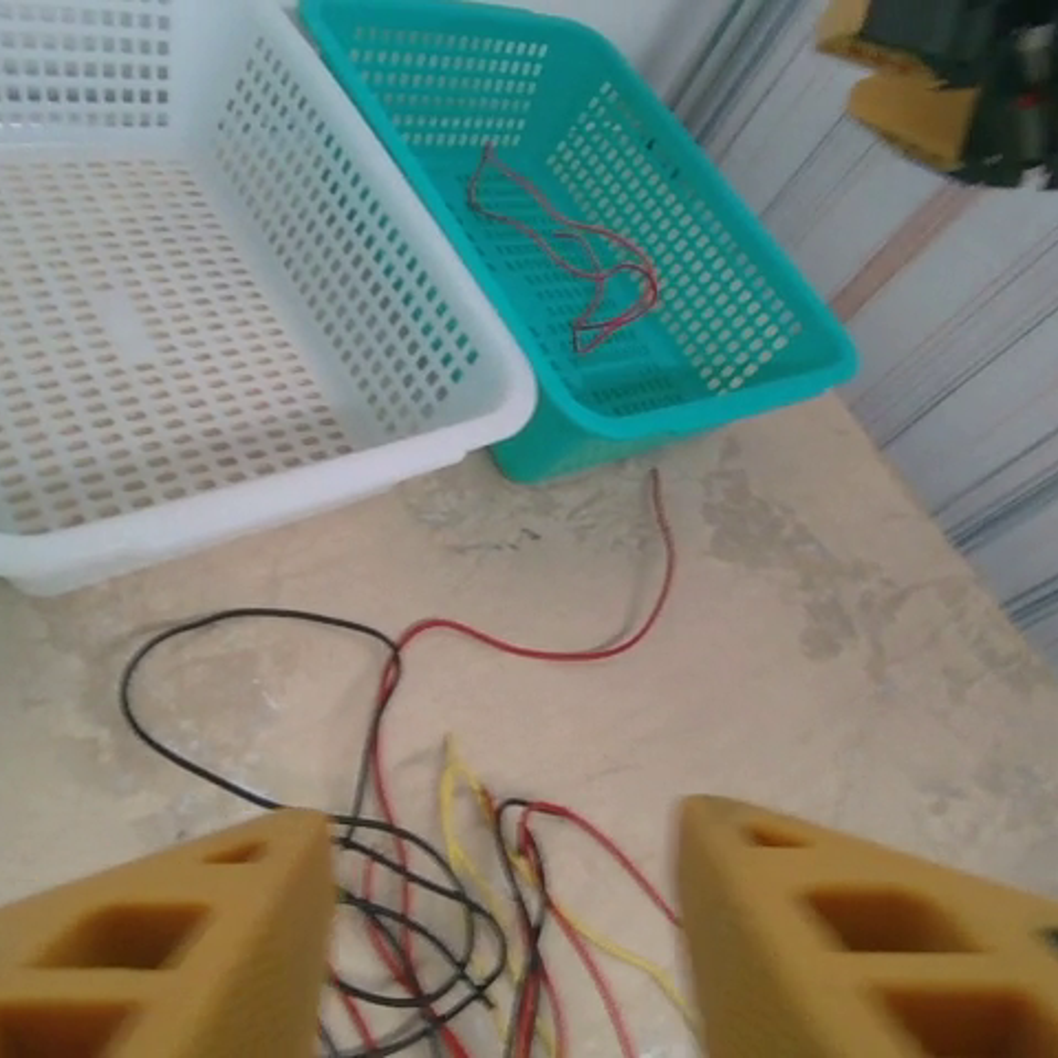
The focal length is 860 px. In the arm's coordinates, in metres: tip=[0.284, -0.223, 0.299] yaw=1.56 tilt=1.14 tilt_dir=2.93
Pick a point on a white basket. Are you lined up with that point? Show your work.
White basket: pixel (142, 314)
Going straight down, the gripper lands at: (172, 1054)
Gap right in the image ≈ -0.092 m
Gap up in the image ≈ 0.335 m
Image right, in the arm's axes = (cos(yaw), sin(yaw)) = (cos(1.56), sin(1.56)) = (0.011, 1.000)
Image up, in the arm's axes = (-sin(yaw), cos(yaw)) = (-1.000, 0.011)
Move = gap right × image right + gap up × image up = -0.092 × (0.011, 1.000) + 0.335 × (-1.000, 0.011) = (-0.336, -0.088) m
Target = tip + move = (0.284, -0.223) + (-0.336, -0.088) = (-0.052, -0.311) m
Length of the move = √((-0.336)² + (-0.088)²) = 0.347 m
Lined up (within 0.02 m)? 0.347 ≥ 0.02, so no
